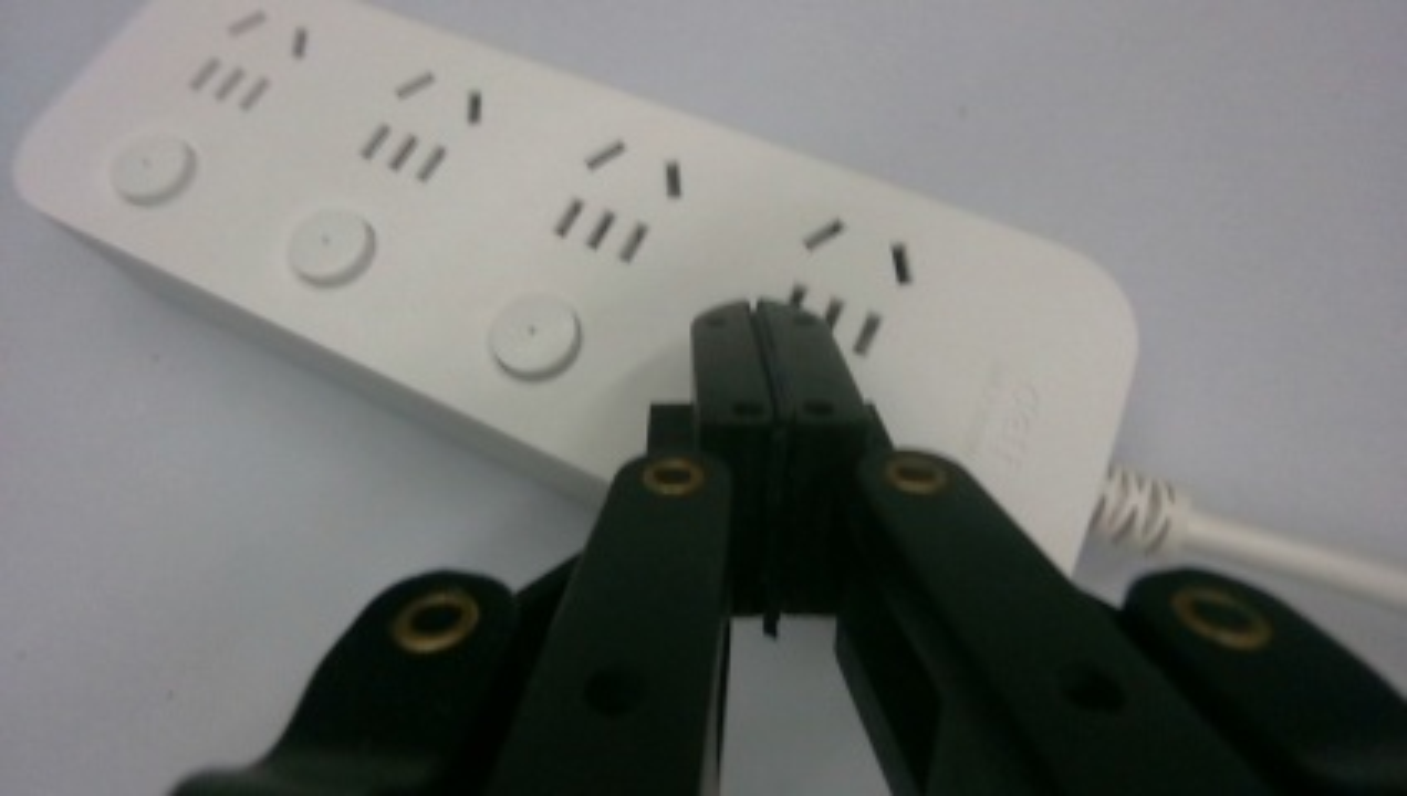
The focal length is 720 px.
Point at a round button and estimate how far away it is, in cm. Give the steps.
Pixel: (535, 336)
Edge pixels: (496, 357), (576, 317)
Size in pixels = √((576 − 496)² + (357 − 317)²) = 89 px
Physical size ≈ 1.4 cm
Depth = focal length × physical size ÷ size in pixels = 720 × 1.4 ÷ 89 = 11.3 cm
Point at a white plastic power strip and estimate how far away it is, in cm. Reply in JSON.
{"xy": [476, 223], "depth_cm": 12.6}
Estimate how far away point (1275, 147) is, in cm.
15.9
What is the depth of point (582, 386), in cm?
11.4
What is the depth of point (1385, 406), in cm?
13.7
